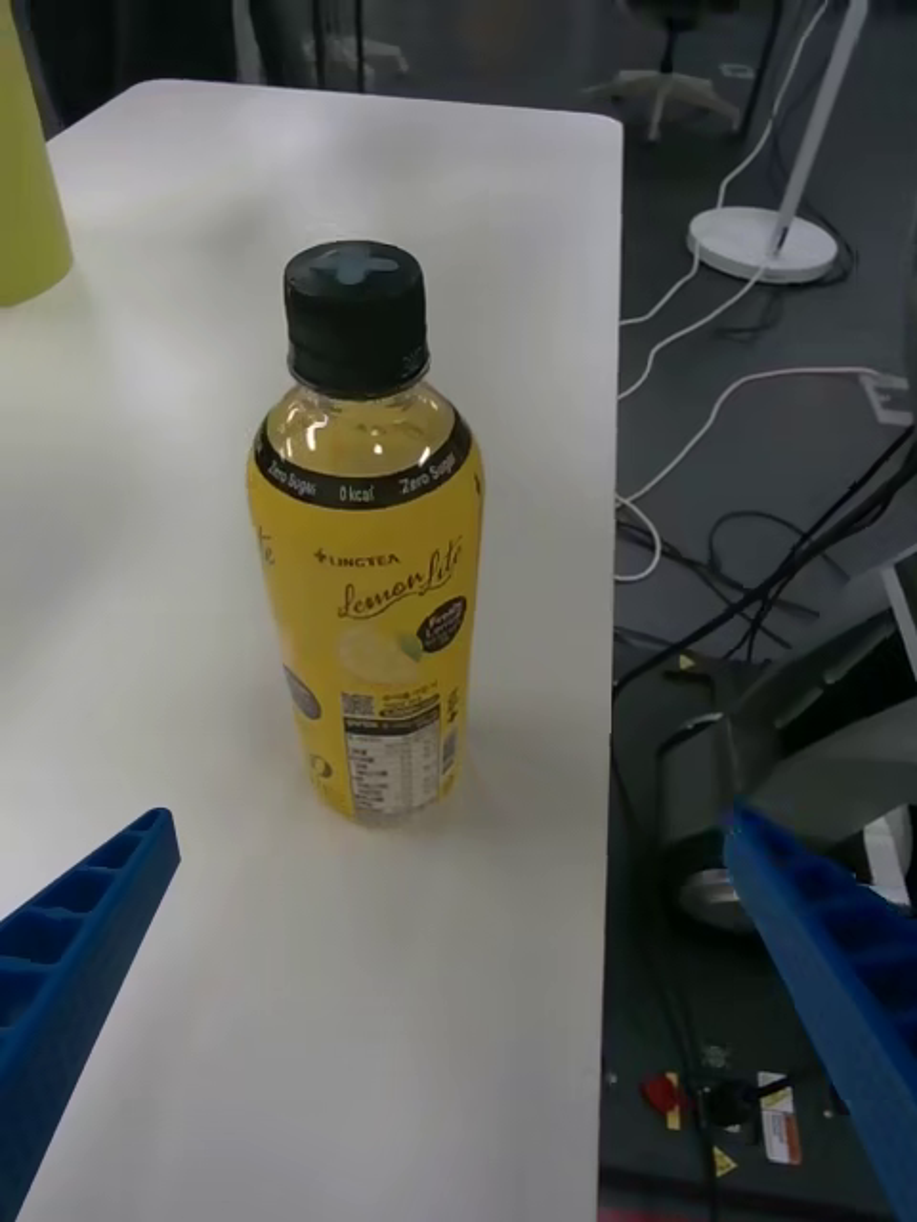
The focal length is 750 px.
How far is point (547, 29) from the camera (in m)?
4.143
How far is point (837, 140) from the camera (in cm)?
303.7
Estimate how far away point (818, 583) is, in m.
1.418
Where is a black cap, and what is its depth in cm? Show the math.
Location: (354, 316)
Edges: (351, 240), (361, 400)
Size in pixels = sqrt((361 - 351)^2 + (400 - 240)^2) = 160 px
Real size ≈ 3.5 cm
Distance = focal length * real size / size in pixels = 750 * 3.5 / 160 = 16.4 cm
